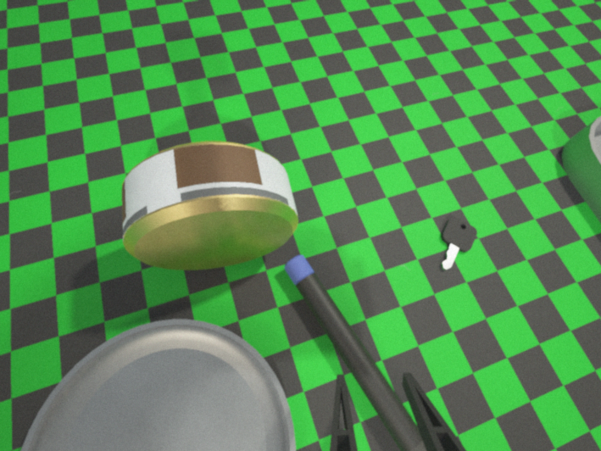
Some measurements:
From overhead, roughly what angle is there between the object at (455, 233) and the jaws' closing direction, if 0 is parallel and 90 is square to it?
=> 58 deg
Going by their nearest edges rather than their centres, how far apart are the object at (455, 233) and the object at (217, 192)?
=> 10 centimetres
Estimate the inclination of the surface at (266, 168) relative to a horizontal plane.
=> 45 deg
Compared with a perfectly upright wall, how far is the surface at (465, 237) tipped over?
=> 90 deg
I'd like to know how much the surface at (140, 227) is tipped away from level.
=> 57 deg
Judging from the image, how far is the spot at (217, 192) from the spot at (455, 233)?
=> 17 centimetres
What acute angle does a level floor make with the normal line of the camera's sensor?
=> 67 deg
